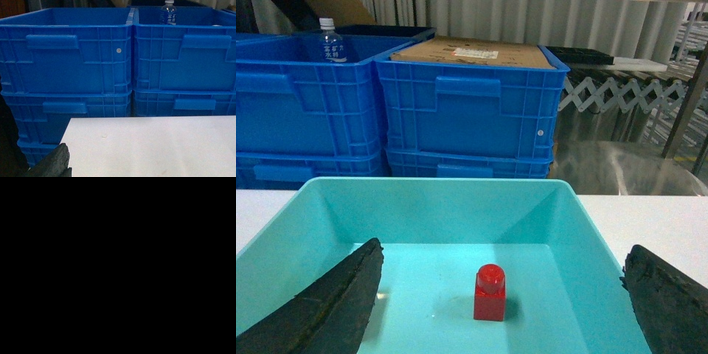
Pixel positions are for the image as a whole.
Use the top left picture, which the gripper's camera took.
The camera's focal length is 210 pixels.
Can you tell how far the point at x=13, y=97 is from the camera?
513mm

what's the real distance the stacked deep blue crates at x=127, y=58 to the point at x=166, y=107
164mm

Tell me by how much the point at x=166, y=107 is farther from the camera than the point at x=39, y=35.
89mm

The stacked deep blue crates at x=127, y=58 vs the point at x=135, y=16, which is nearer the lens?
the stacked deep blue crates at x=127, y=58

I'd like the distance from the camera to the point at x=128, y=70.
488mm

